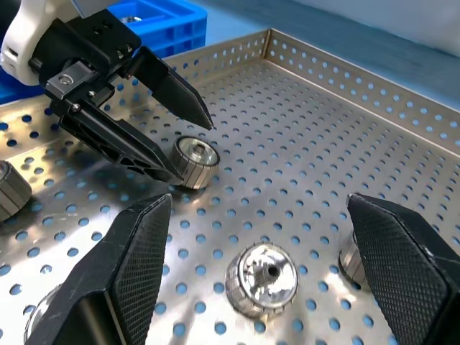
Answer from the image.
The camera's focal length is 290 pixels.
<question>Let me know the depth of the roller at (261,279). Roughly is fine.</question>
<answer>roughly 15 centimeters</answer>
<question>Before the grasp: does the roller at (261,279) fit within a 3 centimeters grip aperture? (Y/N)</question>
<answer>N</answer>
